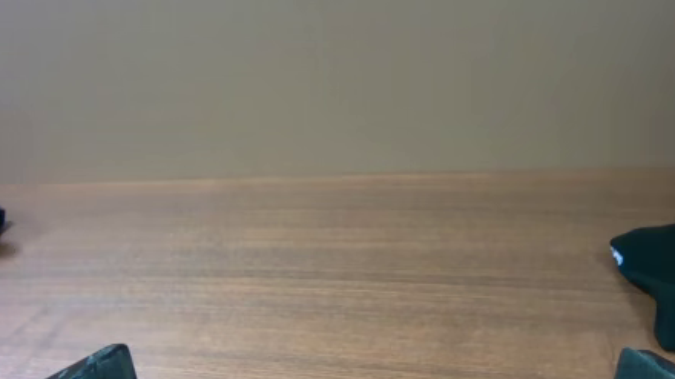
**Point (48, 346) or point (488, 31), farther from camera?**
point (488, 31)

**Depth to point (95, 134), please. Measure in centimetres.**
74.2 centimetres

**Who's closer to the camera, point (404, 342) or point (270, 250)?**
point (404, 342)

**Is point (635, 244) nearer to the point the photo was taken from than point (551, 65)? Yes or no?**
yes

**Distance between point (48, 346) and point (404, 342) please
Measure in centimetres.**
29.5 centimetres

